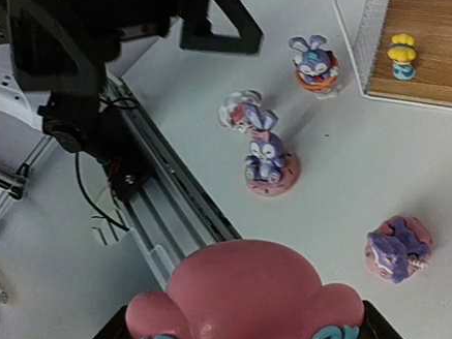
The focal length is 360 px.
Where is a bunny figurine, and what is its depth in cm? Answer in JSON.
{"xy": [318, 65], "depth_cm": 37.5}
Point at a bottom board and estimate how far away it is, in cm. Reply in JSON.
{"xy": [448, 21], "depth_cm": 38.0}
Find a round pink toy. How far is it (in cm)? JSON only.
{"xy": [246, 317], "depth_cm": 6.6}
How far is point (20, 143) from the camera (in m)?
0.627
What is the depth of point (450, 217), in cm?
30.0
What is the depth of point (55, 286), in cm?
48.3
